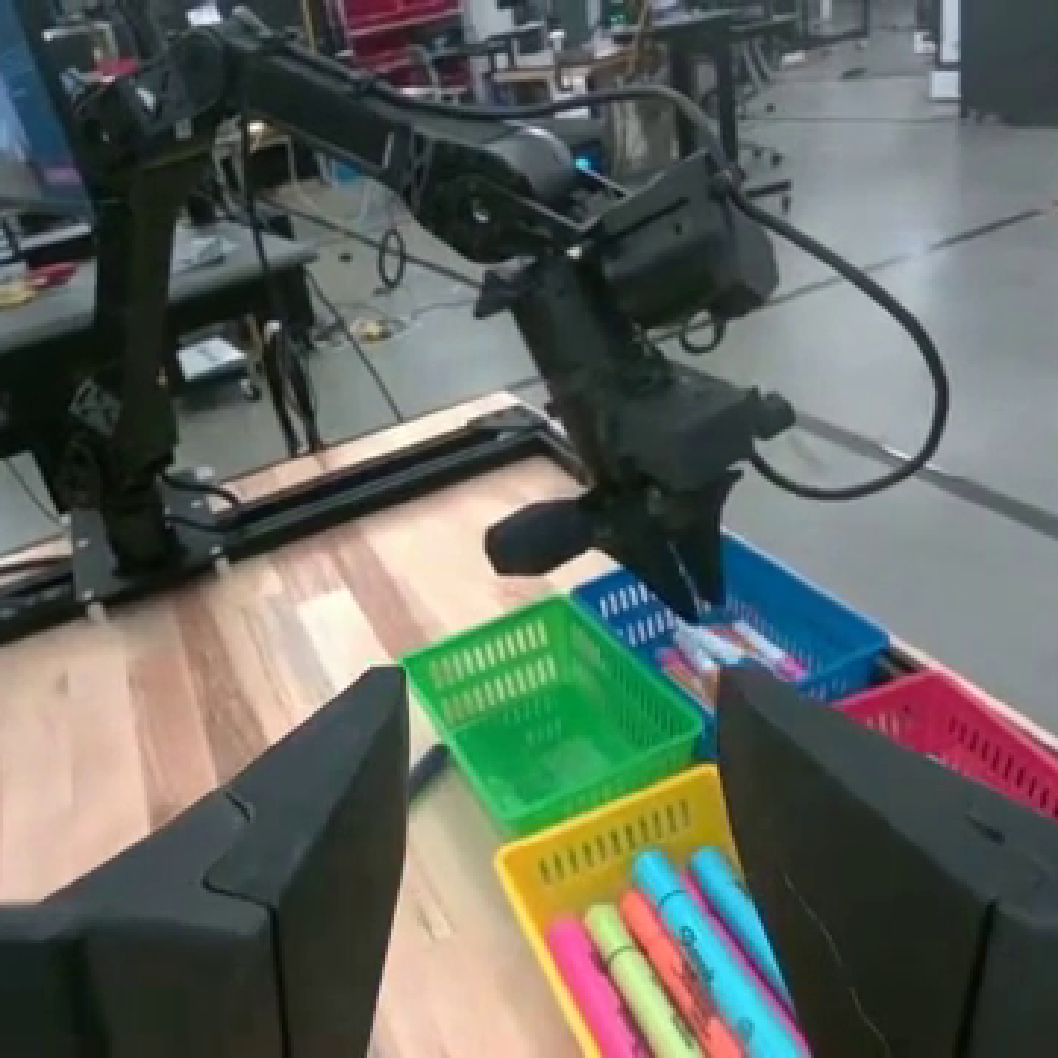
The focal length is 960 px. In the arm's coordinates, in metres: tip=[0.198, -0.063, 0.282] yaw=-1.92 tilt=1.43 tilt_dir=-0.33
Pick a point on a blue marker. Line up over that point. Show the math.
Blue marker: at (733, 985)
Spot straight below the gripper: below the image
Gap right in the image ≈ 0.054 m
Gap up in the image ≈ 0.150 m
Image right, in the arm's axes = (cos(yaw), sin(yaw)) = (cos(-1.92), sin(-1.92)) = (-0.342, -0.940)
Image up, in the arm's axes = (-sin(yaw), cos(yaw)) = (0.940, -0.342)
Move = gap right · image right + gap up · image up = 0.054 · (-0.342, -0.940) + 0.150 · (0.940, -0.342) = (0.123, -0.102) m
Goal = tip + move = (0.198, -0.063) + (0.123, -0.102) = (0.321, -0.165) m
Length of the move = √(0.123² + (-0.102)²) = 0.160 m
Lined up before moving (within 0.02 m)? 0.160 ≥ 0.02, so no
